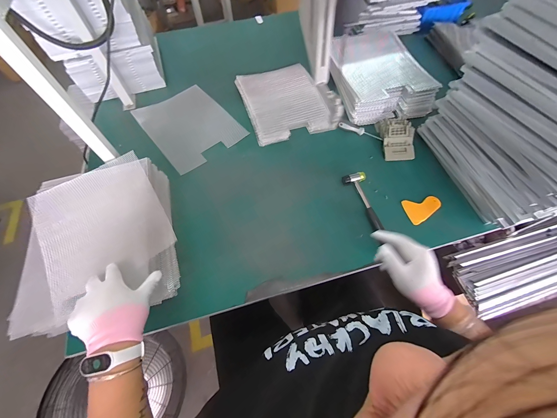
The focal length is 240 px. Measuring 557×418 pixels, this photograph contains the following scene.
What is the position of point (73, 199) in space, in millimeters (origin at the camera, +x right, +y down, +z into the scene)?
(-469, -21, 558)

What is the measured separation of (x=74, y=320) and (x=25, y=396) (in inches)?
59.18

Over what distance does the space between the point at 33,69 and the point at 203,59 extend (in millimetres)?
869

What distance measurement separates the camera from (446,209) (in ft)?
2.10

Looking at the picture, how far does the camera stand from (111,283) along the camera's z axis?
403mm

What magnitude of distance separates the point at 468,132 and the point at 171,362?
1.26 metres

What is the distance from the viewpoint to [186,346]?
42.30 inches

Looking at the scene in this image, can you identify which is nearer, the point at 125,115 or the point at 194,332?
the point at 125,115

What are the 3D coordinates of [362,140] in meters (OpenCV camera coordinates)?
(0.257, -0.210, 0.743)

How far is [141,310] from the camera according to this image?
38.5 centimetres

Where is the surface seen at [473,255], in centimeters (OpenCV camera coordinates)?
(58.1, 13.8, 72.8)

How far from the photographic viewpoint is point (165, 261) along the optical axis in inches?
21.21

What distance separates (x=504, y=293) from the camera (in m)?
0.67

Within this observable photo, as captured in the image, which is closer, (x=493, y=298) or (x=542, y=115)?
(x=542, y=115)

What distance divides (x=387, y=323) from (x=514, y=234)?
0.72m

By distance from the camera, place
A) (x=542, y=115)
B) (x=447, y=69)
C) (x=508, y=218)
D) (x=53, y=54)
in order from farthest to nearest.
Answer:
(x=447, y=69) > (x=53, y=54) > (x=508, y=218) > (x=542, y=115)

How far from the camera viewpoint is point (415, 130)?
731 millimetres

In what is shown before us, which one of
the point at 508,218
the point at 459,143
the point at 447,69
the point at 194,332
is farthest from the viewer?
the point at 194,332

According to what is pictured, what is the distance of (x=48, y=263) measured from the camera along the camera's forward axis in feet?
1.58

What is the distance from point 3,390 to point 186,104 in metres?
1.60

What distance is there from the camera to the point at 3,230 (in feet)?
4.53

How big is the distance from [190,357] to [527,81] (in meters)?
1.36

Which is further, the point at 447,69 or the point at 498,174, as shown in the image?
the point at 447,69
